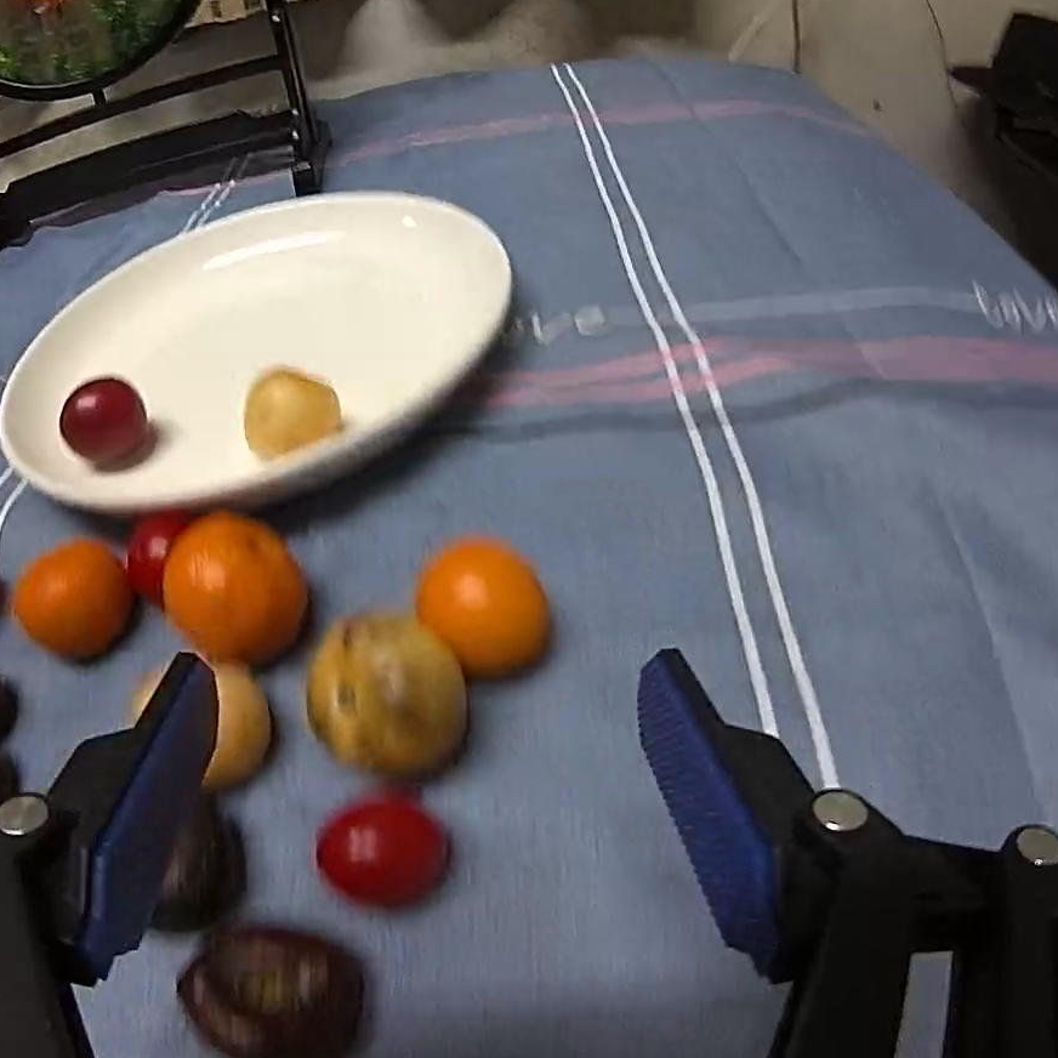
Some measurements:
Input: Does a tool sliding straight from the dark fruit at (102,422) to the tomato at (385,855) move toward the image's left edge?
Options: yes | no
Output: no
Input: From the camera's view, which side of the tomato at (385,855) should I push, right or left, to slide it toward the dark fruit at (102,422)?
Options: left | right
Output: right
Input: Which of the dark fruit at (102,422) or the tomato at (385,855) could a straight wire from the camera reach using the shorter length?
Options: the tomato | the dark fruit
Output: the tomato
